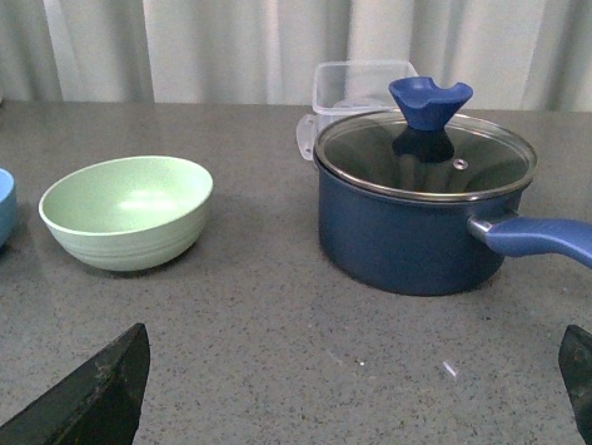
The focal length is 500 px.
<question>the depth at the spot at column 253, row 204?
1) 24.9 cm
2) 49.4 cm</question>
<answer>2</answer>
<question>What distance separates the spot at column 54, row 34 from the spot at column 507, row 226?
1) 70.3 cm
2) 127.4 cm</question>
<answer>1</answer>
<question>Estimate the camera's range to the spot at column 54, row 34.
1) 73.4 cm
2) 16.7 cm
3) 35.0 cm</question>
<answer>1</answer>
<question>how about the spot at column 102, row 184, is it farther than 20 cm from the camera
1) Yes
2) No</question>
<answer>1</answer>
